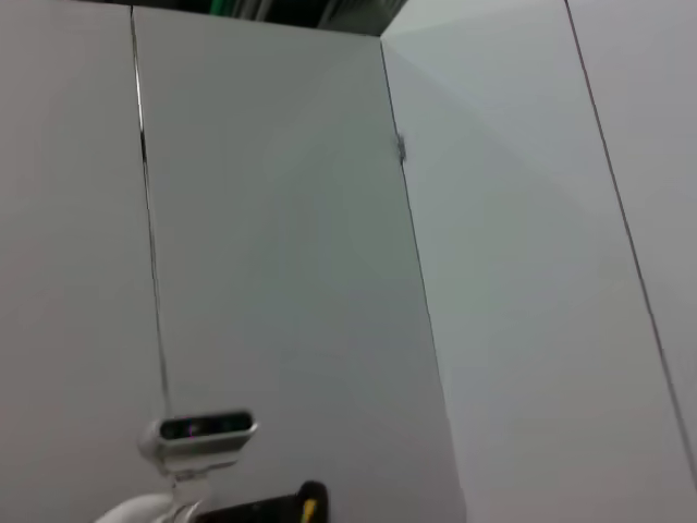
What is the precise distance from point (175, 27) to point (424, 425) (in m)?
0.69

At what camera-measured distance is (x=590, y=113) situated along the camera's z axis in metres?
0.76

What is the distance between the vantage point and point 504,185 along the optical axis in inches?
34.60

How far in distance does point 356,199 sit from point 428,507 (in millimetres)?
460

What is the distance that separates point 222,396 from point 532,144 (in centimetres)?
50.6

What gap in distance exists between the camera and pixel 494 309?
0.89 meters

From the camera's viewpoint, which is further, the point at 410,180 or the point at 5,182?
the point at 410,180

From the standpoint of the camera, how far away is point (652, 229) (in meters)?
0.69

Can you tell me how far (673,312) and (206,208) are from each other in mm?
591

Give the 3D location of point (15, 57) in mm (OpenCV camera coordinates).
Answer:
(-446, -270, 873)

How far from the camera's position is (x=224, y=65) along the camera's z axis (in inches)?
39.32

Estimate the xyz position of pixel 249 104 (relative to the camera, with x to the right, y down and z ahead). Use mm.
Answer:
(-159, -239, 995)

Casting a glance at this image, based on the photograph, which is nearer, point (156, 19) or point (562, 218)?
point (562, 218)

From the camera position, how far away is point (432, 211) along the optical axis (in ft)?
3.33

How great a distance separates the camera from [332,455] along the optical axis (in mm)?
882

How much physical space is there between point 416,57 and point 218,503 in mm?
723

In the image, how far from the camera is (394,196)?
1.06 m

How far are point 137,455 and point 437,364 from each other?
17.34 inches

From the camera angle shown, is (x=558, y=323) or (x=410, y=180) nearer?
(x=558, y=323)

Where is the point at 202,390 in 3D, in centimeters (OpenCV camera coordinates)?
(-19.3, 16.0, 83.0)

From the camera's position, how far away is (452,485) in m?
0.95
